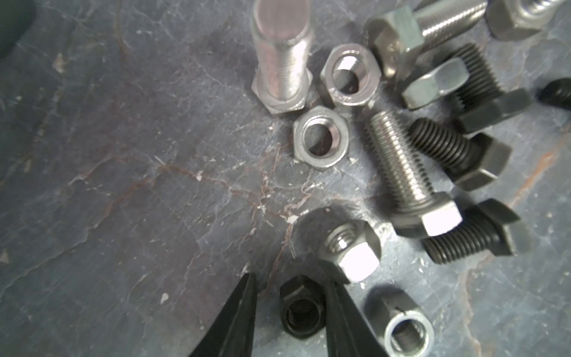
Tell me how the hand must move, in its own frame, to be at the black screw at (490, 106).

In the gripper frame, the offset from the fingertips to the black screw at (490, 106) is 80 mm to the right, 75 mm up and 18 mm forward.

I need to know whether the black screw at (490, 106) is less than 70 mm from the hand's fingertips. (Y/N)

N

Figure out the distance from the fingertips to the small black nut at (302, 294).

The distance separating the small black nut at (302, 294) from the fingertips is 9 mm.

